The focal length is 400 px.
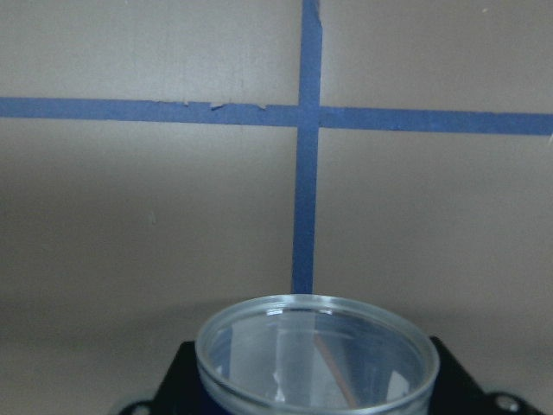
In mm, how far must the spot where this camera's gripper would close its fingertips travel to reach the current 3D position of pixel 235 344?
30

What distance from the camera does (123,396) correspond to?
193 mm

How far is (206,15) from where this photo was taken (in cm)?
18.7

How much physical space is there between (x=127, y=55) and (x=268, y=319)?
138mm

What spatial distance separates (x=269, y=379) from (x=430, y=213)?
0.341 ft

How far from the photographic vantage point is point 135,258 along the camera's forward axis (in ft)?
0.631

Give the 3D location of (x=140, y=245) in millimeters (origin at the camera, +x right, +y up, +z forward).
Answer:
(-66, -18, 192)

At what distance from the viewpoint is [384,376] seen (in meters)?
0.165

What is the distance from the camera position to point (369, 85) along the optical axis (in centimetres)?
18.5

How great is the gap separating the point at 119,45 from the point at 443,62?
0.151m

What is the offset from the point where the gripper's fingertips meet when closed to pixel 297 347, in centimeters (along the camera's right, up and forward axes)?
(-0.4, -0.2, 1.2)

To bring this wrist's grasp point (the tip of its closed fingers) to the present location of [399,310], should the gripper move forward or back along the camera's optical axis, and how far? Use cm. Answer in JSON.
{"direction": "forward", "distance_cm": 2.8}

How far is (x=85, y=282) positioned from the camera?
0.635ft

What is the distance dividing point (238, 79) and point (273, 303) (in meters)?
0.105

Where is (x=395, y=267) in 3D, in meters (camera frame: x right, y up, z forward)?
(0.055, -0.027, 0.188)

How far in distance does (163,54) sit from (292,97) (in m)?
0.064

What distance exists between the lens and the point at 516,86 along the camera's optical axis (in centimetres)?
18.3

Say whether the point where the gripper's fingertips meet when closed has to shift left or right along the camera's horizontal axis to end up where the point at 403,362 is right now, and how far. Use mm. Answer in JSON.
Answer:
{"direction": "right", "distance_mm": 39}

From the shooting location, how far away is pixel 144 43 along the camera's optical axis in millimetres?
188

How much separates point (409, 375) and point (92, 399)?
0.149m

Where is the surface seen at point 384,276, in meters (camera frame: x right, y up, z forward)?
(0.050, -0.032, 0.188)

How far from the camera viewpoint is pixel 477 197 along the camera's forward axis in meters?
0.185
